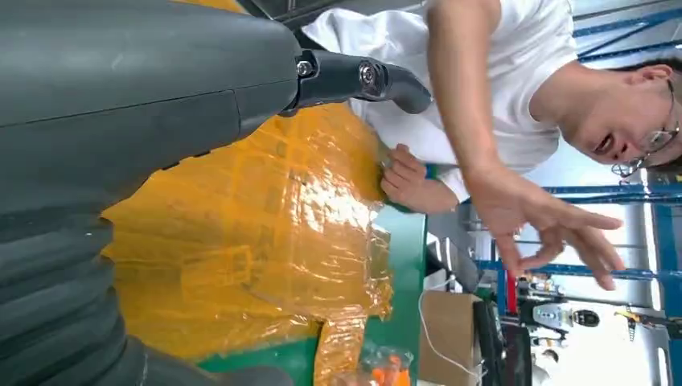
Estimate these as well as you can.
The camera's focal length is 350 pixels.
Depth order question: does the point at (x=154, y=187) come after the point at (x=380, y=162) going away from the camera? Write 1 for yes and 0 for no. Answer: 0
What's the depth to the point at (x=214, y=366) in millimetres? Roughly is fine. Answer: Approximately 293 mm.
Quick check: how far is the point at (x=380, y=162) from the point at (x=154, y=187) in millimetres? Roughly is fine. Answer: I'd say 450 mm.
